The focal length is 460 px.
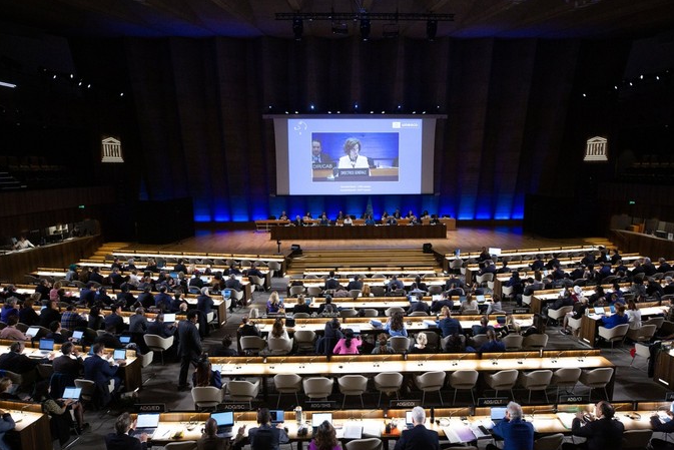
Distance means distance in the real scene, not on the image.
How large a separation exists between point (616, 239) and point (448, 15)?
12036 millimetres

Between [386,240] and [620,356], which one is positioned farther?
[386,240]

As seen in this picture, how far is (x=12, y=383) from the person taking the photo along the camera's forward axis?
7.56m

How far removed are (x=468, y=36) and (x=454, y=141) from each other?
502 centimetres

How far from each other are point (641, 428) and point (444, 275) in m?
9.05

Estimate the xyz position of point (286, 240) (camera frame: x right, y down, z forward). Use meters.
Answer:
(-2.24, 0.67, 20.69)

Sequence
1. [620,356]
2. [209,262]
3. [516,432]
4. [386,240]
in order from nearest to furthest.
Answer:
[516,432]
[620,356]
[209,262]
[386,240]

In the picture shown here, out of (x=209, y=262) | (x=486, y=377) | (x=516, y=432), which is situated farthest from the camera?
(x=209, y=262)

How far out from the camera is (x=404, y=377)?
749 centimetres

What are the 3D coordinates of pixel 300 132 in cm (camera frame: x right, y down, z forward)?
(-172, -441, 2200)

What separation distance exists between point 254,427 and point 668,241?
17.7m

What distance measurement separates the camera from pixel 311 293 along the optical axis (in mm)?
12412

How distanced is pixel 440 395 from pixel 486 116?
60.6 ft

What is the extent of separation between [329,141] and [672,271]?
47.3 feet

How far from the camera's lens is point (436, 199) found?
2427 centimetres

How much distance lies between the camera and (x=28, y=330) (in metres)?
8.91

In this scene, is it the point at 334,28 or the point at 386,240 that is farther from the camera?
the point at 386,240

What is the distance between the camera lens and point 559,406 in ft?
19.0

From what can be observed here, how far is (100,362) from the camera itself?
718cm

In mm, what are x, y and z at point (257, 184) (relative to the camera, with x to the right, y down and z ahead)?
(-4102, -2082, 23962)

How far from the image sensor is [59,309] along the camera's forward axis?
10.4m

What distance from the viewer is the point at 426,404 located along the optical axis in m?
7.50
